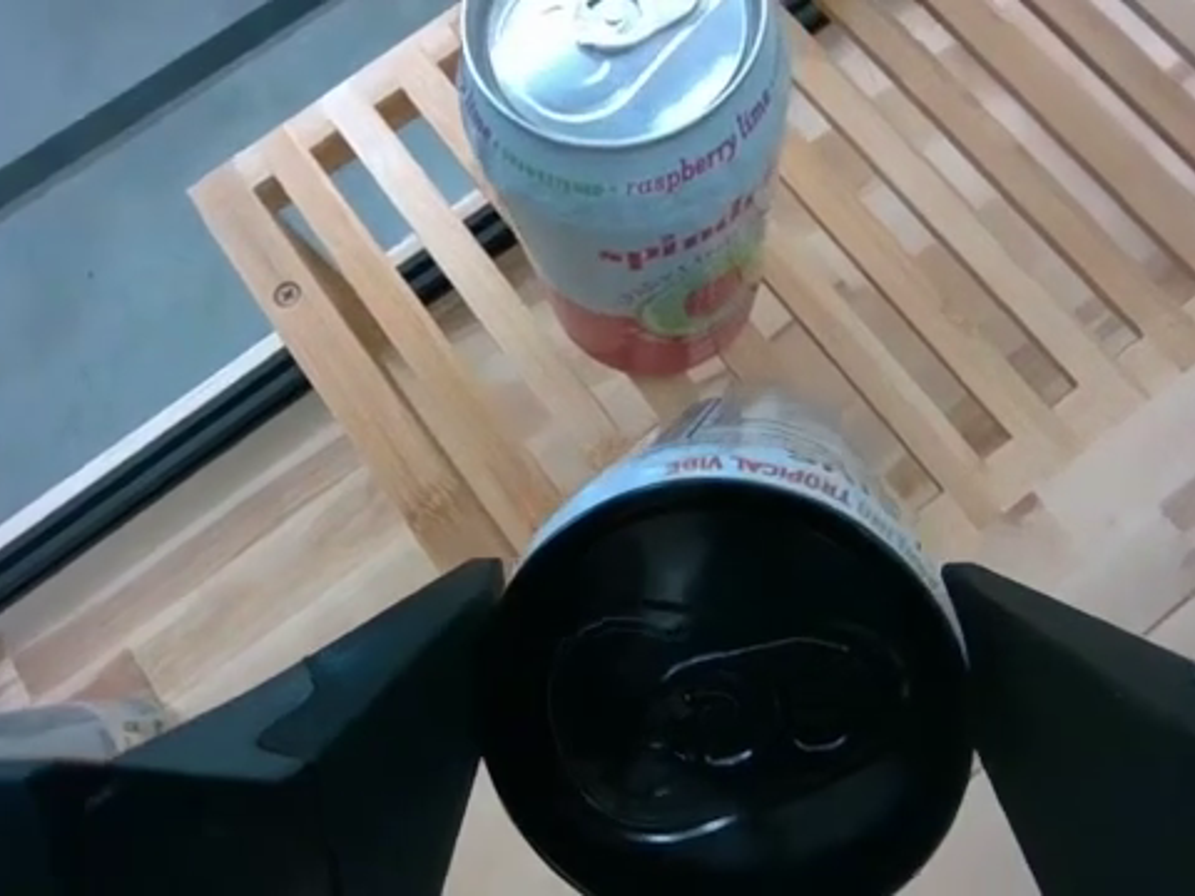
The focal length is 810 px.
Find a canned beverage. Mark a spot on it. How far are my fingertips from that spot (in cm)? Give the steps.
Where the fingertips would meet: pixel (724, 596), depth ≈ 11.0 cm
Canned beverage: pixel (623, 90), depth ≈ 13.8 cm
Ahead = object depth − fingertip depth = 13.8 − 11.0 = 2.8 cm
Right of the fingertips ≈ -1.5 cm
Down from the fingertips ≈ -8.2 cm
Total distance = √(ahead² + right² + down²) = √(2.8² + (-1.5)² + (-8.2)²) = 8.8 cm
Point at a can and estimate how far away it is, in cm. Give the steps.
Location: (728, 747)
Edges: (486, 642), (962, 642)
Apparent size = 962 − 486 = 476 px
Actual size ≈ 5.4 cm
Distance from the camera = focal length × actual size ÷ apparent size = 810 × 5.4 ÷ 476 = 9.2 cm
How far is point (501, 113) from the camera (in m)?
0.139
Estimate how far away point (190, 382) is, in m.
1.331
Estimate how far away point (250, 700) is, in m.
0.066
